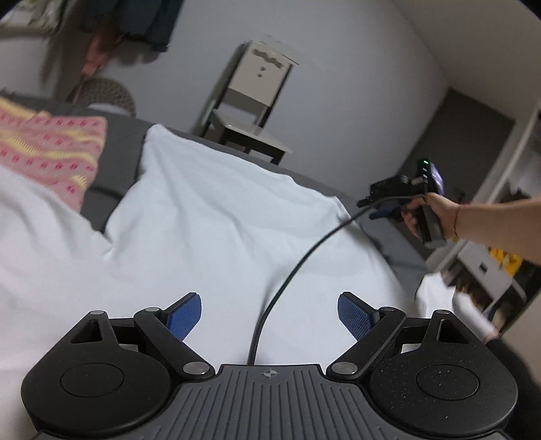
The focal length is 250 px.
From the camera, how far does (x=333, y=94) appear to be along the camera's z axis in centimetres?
164.6

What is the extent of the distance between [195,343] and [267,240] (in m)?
0.162

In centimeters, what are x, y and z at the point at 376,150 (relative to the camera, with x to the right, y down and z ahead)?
(99.3, -79.5, 213.2)

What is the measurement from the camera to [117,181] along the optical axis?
0.223 metres

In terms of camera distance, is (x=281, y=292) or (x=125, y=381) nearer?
(x=125, y=381)

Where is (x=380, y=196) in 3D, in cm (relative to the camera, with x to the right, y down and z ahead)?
(21.3, -7.6, 45.5)

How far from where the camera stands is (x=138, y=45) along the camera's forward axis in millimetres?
971

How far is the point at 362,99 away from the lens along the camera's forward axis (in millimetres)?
1750

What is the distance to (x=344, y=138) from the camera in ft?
6.324

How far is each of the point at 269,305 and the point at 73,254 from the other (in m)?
0.153

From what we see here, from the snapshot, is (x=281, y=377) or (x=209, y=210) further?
(x=209, y=210)

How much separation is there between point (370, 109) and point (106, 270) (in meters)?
2.233

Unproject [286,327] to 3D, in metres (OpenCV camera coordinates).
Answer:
(0.014, 0.075, 0.196)

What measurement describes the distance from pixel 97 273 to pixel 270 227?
0.697 ft

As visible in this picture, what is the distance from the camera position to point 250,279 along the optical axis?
0.221 metres

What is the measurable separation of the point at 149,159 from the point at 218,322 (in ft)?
0.751

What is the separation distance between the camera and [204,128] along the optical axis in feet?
4.567

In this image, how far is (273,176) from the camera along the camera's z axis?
487 mm

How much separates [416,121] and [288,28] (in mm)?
1620

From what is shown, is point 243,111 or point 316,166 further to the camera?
point 316,166

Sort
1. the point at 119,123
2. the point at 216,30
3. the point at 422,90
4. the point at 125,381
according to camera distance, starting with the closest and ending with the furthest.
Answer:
the point at 125,381, the point at 119,123, the point at 216,30, the point at 422,90

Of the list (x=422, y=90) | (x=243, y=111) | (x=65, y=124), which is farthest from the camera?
(x=422, y=90)

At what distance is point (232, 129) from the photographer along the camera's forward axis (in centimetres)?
110.6
